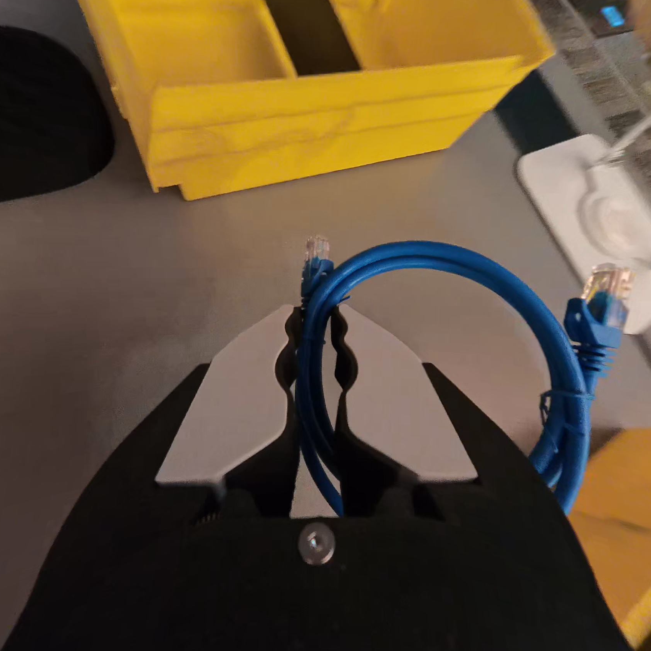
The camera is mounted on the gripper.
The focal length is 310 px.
Q1. Could you estimate how far the yellow bin near (311, 125) is from the camera?
a: 52mm
b: 104mm
c: 205mm
d: 407mm
A1. c

Q2. depth from camera for the bench near (111, 297)
a: 209mm
b: 378mm
c: 115mm
A2. a

Q3. Is the spot at pixel (46, 436) less than 400mm from the camera?
a: No
b: Yes
A3. b

Q4. Is it the spot at pixel (34, 91) or the spot at pixel (582, 21) that's farther from the camera?
a: the spot at pixel (582, 21)
b: the spot at pixel (34, 91)
A4. a

